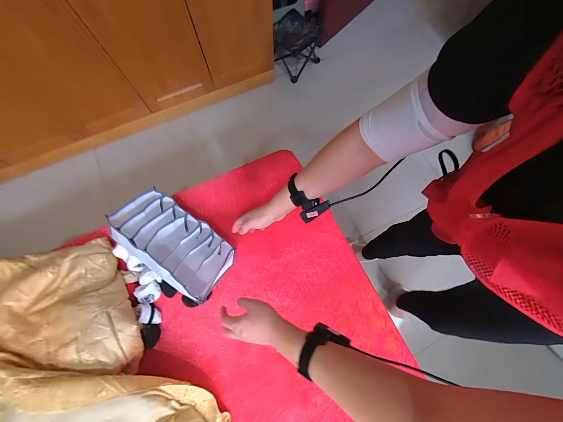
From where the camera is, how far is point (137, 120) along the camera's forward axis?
1.461m

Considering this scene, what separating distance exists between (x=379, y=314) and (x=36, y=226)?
1991mm

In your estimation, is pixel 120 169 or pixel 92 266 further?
pixel 120 169

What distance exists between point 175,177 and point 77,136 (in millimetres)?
571

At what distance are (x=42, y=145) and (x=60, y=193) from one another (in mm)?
289

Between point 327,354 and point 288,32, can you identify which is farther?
point 288,32

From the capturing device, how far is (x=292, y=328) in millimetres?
420

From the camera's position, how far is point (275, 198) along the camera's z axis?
0.544m

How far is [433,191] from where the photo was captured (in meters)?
0.480

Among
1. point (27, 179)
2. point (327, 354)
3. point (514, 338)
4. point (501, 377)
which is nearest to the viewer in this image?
point (327, 354)

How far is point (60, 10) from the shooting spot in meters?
0.904

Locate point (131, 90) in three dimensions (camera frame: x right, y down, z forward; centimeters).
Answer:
(-81.2, -65.3, 128.8)

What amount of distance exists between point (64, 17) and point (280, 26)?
1.157 meters

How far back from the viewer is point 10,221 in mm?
1414

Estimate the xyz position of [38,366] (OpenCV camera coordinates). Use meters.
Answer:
(-0.601, 0.386, 0.588)

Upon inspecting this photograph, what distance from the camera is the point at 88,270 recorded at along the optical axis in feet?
2.374

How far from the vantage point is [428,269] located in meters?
1.230

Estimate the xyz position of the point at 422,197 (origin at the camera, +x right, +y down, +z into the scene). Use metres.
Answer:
(0.728, -0.068, 1.225)

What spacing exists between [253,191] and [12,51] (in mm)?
1148

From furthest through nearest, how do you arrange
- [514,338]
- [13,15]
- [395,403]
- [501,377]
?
[501,377], [13,15], [514,338], [395,403]

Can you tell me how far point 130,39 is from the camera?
1.107 m

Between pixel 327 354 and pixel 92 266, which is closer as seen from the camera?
pixel 327 354

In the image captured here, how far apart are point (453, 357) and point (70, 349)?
1.461 m
